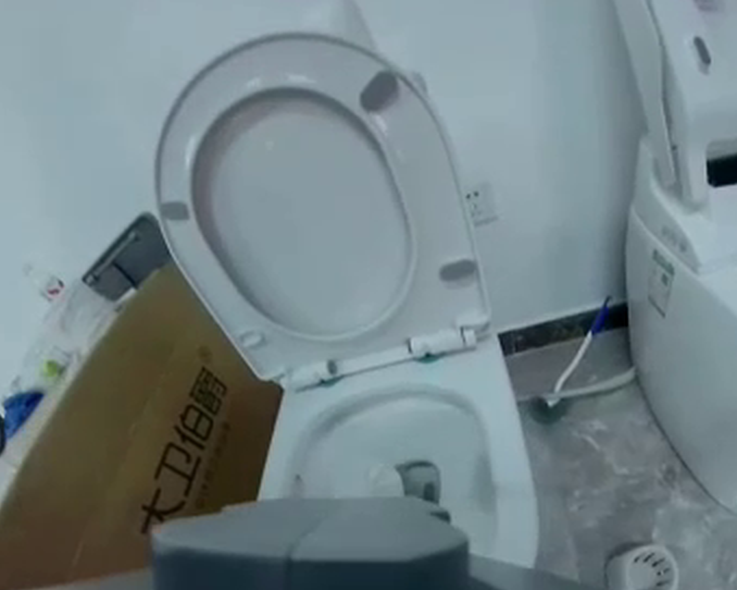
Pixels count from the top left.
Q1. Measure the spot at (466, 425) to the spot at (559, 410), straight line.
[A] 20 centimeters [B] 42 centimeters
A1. [B]

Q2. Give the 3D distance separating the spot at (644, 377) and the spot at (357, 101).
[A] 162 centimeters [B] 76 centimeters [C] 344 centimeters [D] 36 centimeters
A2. [B]

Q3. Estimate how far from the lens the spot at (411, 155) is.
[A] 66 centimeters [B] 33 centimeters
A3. [B]

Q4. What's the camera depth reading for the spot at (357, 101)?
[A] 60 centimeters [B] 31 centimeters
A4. [B]

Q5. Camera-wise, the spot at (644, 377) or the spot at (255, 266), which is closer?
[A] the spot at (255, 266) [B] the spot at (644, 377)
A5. [A]

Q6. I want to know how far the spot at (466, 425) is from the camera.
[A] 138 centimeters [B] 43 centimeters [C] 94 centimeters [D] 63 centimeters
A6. [B]

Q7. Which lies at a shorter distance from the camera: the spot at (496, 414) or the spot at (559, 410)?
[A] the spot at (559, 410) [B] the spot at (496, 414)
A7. [B]

